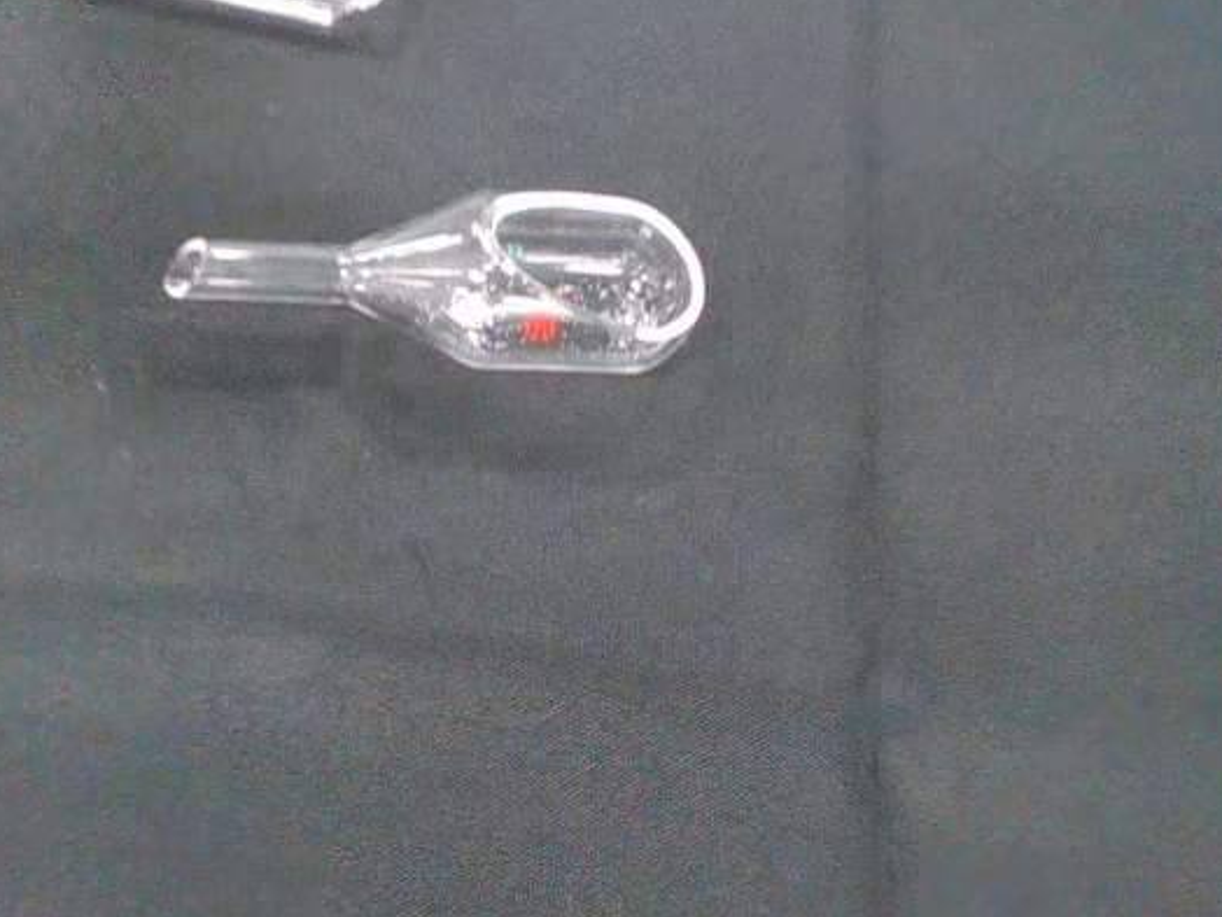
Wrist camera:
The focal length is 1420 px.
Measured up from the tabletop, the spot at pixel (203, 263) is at 0.6in.
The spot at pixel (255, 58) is 0.0in above the tabletop.
